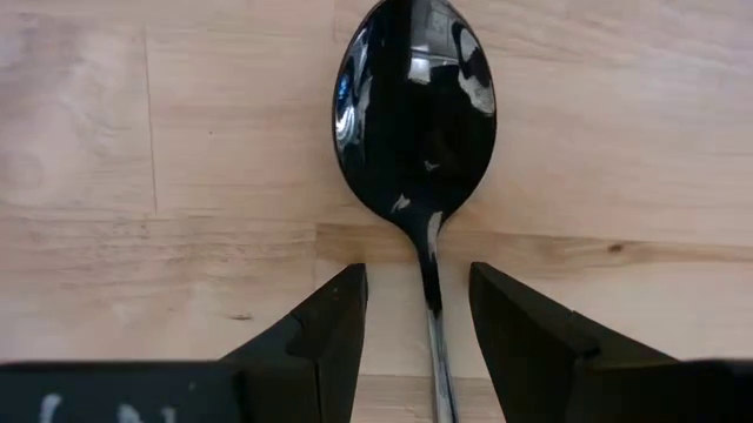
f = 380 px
Where do I need to move, side to side and up and down, to be pointing at the spoon seen at <414, 106>? (Unit: centimetres) Round it. Leave out the unit. Use signs: + is right and up. [0, 5]
Estimate the camera's range to the spoon seen at <414, 106>. (Unit: centimetres) Round it. Leave out the unit. 9
